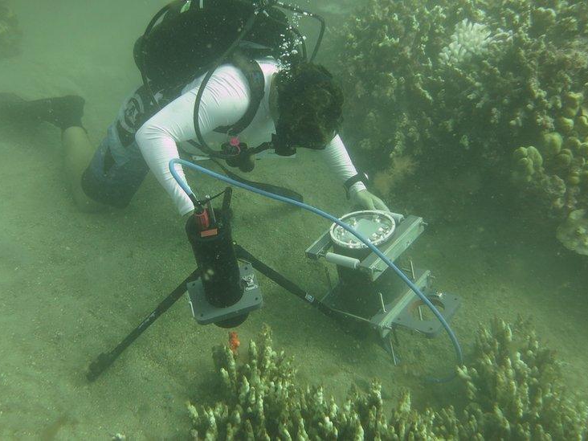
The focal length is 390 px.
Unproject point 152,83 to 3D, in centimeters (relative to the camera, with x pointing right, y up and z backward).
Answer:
(-129, 124, -344)

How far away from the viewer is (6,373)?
3116 millimetres

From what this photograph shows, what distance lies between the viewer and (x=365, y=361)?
3.69m

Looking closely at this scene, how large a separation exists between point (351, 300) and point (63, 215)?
3.74 m

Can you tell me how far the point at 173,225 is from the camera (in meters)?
4.76

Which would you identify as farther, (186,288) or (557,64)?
(557,64)

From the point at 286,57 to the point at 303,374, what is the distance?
2788 mm

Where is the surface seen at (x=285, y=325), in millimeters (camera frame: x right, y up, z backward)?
(-92, -1037, -3851)

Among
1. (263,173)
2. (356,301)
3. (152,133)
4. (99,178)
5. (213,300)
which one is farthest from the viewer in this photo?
(263,173)

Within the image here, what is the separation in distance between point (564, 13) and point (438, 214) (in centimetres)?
293

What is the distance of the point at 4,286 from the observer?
3.78 meters

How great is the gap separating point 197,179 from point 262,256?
1.78 meters

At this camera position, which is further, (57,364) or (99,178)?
(99,178)

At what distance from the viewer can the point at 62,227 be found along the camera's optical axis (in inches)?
179

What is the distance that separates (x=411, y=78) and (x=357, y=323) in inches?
138

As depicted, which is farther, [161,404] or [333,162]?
[333,162]

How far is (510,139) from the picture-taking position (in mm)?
4562

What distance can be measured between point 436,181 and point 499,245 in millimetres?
1009

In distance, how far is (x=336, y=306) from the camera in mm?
3501

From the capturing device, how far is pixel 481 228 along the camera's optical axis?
15.8 feet

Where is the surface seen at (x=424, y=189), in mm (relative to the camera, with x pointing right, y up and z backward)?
(1613, 381, -5042)

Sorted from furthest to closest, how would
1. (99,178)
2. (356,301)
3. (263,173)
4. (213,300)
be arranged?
(263,173) > (99,178) > (356,301) > (213,300)

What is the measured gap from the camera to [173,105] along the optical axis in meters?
2.92
